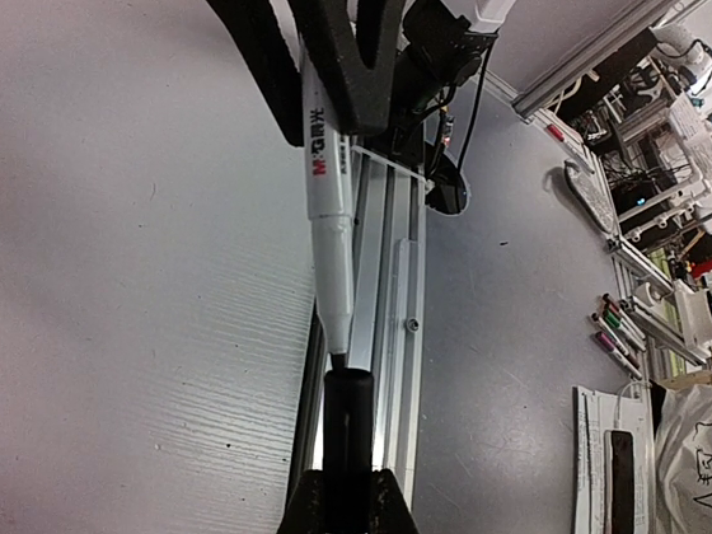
Input: Need to know the nearer one: point column 650, row 0 or point column 271, row 435.
Output: Point column 271, row 435 is closest.
Input: In this picture, how far from the camera is point column 177, row 449?
Output: It's about 24.7 cm away.
Input: For this image, determine the depth of point column 563, row 140.
Output: I'd say 74.6 cm.
Input: Give me the depth of point column 502, row 40.
Output: Maybe 59.7 cm.
Input: Find the depth of point column 14, row 104.
Output: Estimated at 26.0 cm.
Input: Give an estimate of the distance between point column 14, row 104 and point column 581, row 234.
Output: It comes to 74.5 cm.
